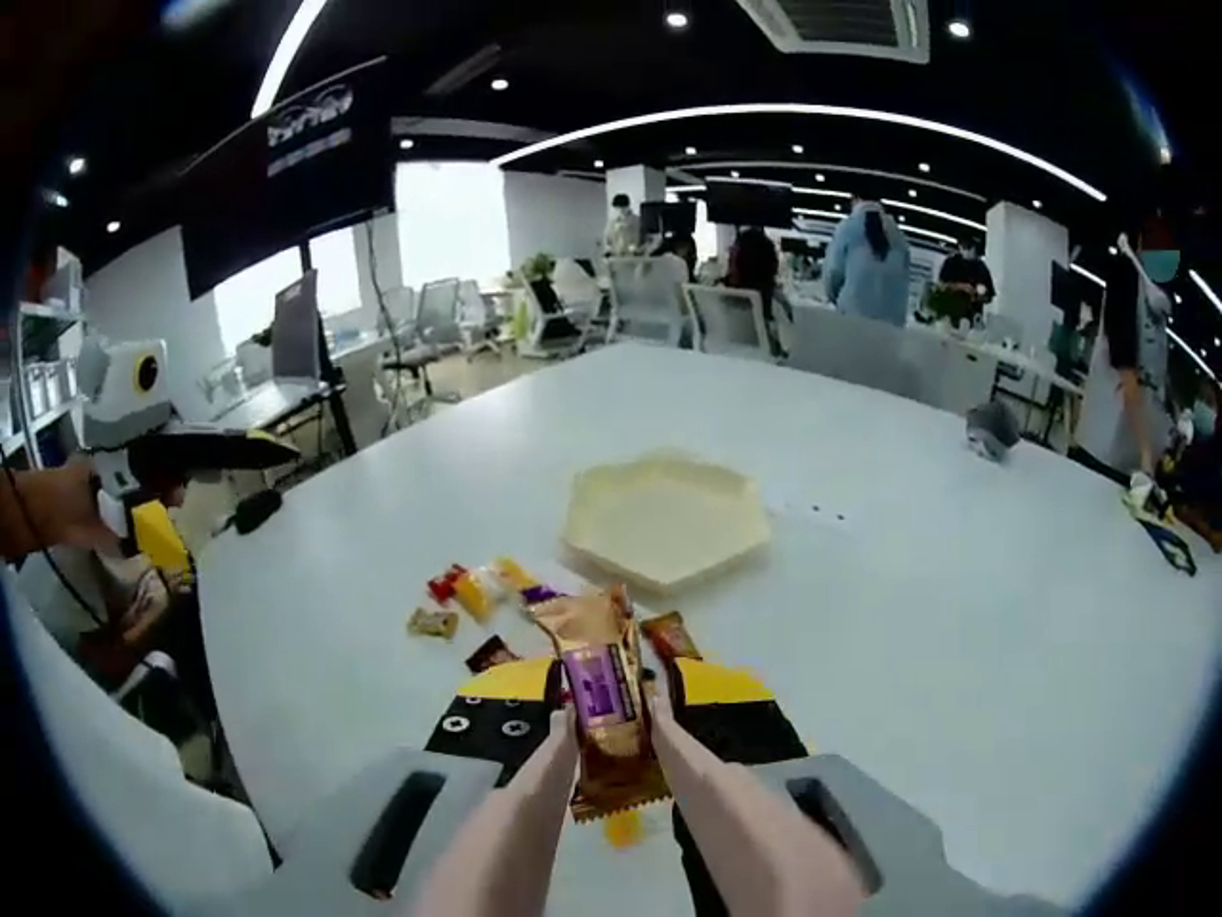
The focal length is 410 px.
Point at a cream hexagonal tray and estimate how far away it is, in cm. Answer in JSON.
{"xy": [663, 520], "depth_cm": 42.8}
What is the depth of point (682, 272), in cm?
202.4
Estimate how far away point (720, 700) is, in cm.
7.9
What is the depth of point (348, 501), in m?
0.48
